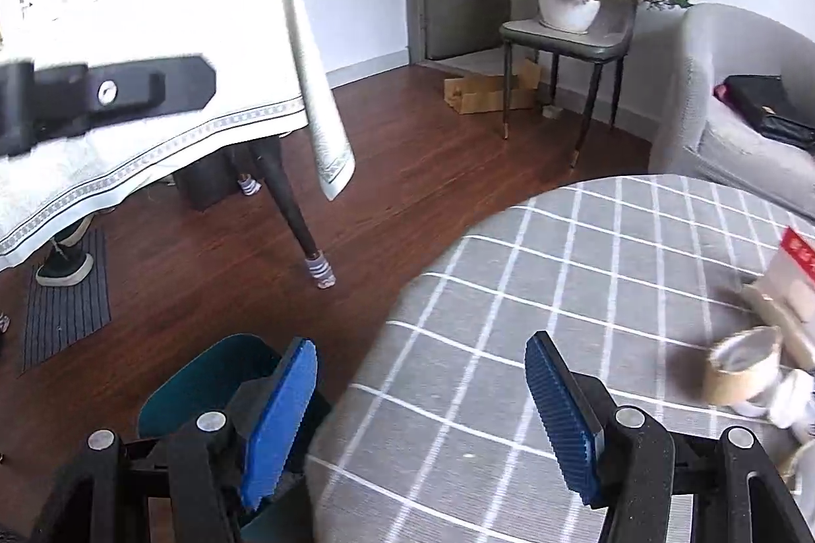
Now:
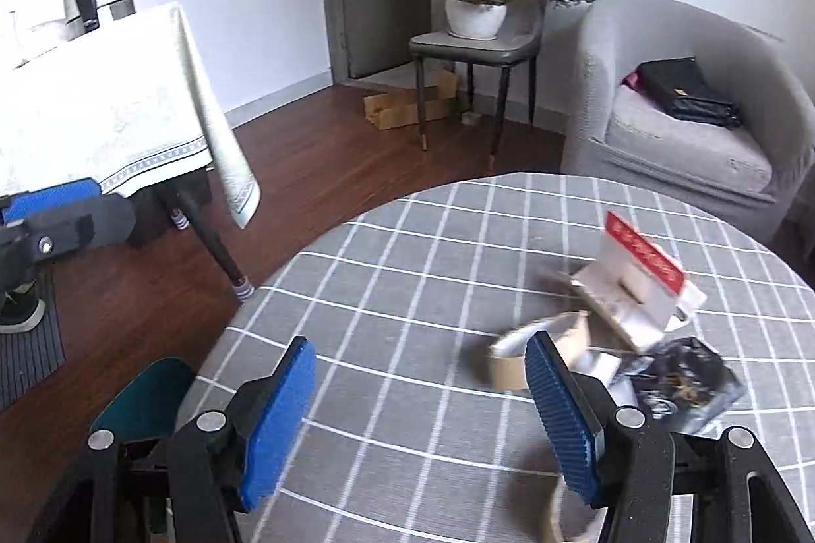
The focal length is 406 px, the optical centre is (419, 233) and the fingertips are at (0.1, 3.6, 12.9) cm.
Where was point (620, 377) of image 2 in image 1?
[808, 394]
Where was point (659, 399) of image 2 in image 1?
out of view
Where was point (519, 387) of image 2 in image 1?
[725, 403]
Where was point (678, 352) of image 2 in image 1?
out of view
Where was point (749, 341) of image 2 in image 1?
out of view
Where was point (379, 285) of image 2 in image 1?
[570, 282]
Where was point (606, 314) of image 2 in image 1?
[792, 330]
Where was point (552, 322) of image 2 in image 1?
[750, 335]
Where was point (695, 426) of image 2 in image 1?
out of view
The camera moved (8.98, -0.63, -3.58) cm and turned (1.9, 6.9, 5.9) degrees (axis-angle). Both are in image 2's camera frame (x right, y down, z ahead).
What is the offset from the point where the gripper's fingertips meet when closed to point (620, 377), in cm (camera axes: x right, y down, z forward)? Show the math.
In image 1: (808, 394)
Lens distortion: too large to triangulate
Depth: about 18.6 cm
Right of the camera: about 10.6 cm
Down from the camera: about 7.7 cm
From the fingertips = (right, down, depth) - fingertips = (10.6, 7.7, 18.6) - (0.1, 3.6, 12.9) = (10.5, 4.1, 5.7) cm
Is that point where the fingertips would close? no
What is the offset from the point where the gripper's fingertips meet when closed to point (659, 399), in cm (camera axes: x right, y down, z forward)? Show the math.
In image 1: out of view, so can't triangulate
Depth: about 16.1 cm
Right of the camera: about 11.7 cm
Down from the camera: about 8.1 cm
From the fingertips = (right, down, depth) - fingertips = (11.7, 8.1, 16.1) - (0.1, 3.6, 12.9) = (11.6, 4.5, 3.2) cm
Is that point where the fingertips would close? no
